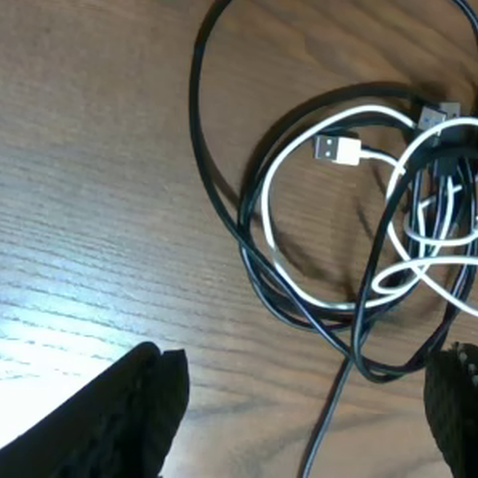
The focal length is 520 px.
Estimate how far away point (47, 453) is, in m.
0.06
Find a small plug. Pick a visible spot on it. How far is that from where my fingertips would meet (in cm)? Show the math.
Where the fingertips would meet: at (303, 374), depth ~ 9.5 cm
Small plug: at (339, 149), depth ~ 26.6 cm
Ahead = object depth - fingertip depth = 26.6 - 9.5 = 17.1 cm
Right of the fingertips ~ 1.7 cm
Down from the fingertips ~ -5.4 cm
Distance = sqrt(ahead**2 + right**2 + down**2) = sqrt(17.1**2 + 1.7**2 + (-5.4)**2) = 18.0 cm
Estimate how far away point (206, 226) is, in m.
0.26
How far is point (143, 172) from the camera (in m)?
0.24
